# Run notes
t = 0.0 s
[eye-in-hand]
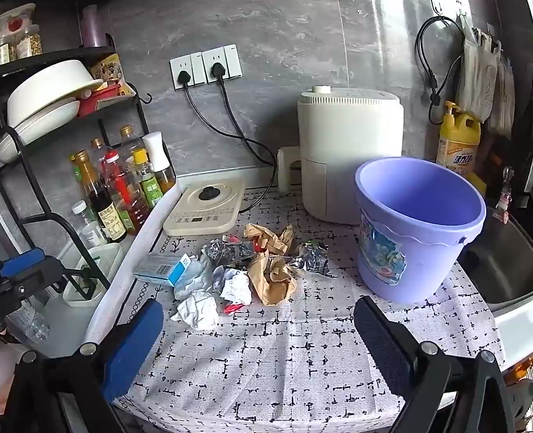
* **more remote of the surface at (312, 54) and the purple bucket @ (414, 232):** surface at (312, 54)
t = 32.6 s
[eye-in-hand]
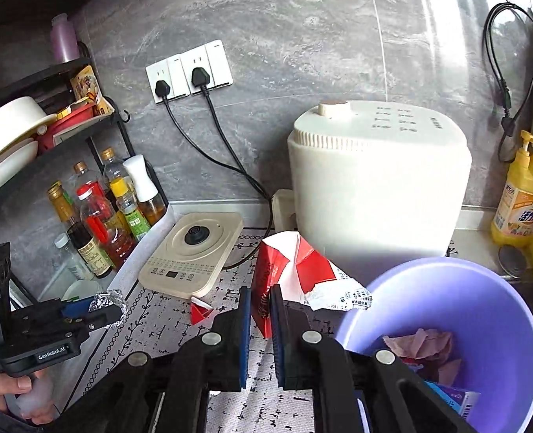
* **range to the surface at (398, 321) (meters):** 0.202
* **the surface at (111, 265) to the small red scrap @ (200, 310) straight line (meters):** 0.267
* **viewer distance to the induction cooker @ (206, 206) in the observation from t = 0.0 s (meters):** 0.560
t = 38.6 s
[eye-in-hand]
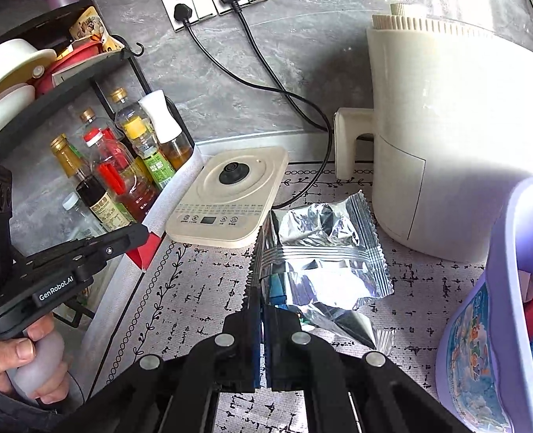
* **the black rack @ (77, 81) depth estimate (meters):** 0.250
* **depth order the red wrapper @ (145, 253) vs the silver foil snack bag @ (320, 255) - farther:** red wrapper
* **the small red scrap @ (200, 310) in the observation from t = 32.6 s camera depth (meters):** 0.363
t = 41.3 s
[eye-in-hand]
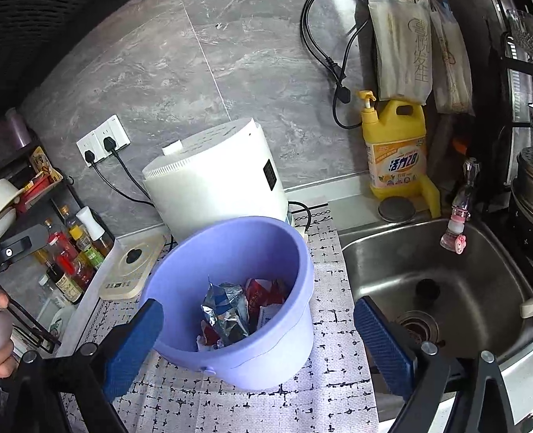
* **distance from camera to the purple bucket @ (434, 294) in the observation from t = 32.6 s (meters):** 0.180
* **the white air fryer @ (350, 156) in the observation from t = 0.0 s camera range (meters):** 0.389
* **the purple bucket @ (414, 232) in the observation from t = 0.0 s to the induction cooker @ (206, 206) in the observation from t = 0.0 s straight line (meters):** 0.455
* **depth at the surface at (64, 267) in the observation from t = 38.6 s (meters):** 0.101
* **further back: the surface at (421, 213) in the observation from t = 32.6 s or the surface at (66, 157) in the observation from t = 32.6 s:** surface at (66, 157) in the observation from t = 32.6 s
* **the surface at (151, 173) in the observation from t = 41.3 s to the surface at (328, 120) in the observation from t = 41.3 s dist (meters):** 0.371
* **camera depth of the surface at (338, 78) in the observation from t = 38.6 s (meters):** 0.331
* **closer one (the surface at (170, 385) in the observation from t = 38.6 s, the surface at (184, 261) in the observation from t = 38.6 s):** surface at (170, 385) in the observation from t = 38.6 s
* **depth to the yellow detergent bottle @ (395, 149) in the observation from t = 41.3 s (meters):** 0.423
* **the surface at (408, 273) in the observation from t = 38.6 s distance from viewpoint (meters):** 0.243
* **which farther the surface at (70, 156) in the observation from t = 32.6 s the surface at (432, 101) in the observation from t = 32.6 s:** surface at (70, 156) in the observation from t = 32.6 s
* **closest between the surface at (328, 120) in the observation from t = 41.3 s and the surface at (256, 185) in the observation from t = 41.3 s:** surface at (256, 185) in the observation from t = 41.3 s
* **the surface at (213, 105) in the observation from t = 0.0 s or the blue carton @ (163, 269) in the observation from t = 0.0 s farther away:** surface at (213, 105) in the observation from t = 0.0 s
